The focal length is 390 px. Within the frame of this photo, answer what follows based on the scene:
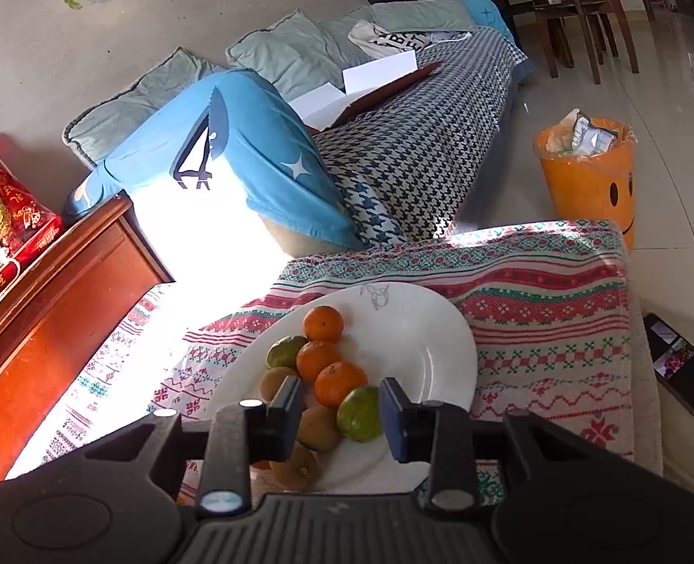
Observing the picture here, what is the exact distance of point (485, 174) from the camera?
0.910m

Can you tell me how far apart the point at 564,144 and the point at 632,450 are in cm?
62.6

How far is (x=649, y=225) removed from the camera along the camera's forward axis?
0.651 metres

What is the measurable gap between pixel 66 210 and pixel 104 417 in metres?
0.487

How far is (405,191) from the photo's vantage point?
558mm

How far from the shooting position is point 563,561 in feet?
0.123

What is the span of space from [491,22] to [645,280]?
4.629ft

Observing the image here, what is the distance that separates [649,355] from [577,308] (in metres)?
0.062

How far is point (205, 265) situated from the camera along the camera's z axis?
51.0 centimetres

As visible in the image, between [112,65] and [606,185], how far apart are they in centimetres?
116.5

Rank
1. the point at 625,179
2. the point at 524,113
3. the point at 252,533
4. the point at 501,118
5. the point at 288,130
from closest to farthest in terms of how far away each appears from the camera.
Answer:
1. the point at 252,533
2. the point at 288,130
3. the point at 625,179
4. the point at 501,118
5. the point at 524,113

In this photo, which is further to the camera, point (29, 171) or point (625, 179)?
point (29, 171)

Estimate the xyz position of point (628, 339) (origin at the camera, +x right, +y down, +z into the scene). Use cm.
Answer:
(15.3, 2.9, 17.1)

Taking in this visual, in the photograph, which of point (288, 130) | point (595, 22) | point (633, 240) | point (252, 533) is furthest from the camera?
point (595, 22)

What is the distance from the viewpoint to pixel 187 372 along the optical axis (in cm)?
36.0

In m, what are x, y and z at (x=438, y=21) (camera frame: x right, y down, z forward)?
(0.392, -1.100, 1.368)

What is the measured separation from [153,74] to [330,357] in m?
0.988

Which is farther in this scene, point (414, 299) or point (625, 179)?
point (625, 179)

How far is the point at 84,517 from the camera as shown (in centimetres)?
4.3

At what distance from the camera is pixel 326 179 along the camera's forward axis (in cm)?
40.5

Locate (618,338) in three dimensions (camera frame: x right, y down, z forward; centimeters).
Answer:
(14.7, 2.9, 17.5)

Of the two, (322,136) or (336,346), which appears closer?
(336,346)

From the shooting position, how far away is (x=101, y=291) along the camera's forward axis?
0.482 meters
